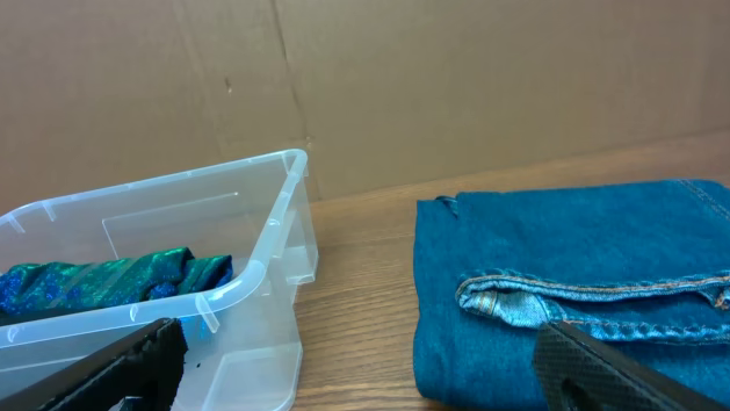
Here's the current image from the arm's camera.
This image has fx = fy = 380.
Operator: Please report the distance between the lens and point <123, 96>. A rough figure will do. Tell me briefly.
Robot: Roughly 23 in from the viewpoint.
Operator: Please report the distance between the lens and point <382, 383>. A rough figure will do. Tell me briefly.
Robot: Roughly 12 in from the viewpoint.
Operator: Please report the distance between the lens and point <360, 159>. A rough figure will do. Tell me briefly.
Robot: Roughly 24 in from the viewpoint.
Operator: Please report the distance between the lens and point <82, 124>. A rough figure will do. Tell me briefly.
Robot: Roughly 24 in from the viewpoint.
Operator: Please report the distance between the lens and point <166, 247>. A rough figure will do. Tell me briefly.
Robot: Roughly 20 in from the viewpoint.
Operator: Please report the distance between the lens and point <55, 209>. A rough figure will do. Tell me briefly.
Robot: Roughly 19 in from the viewpoint.
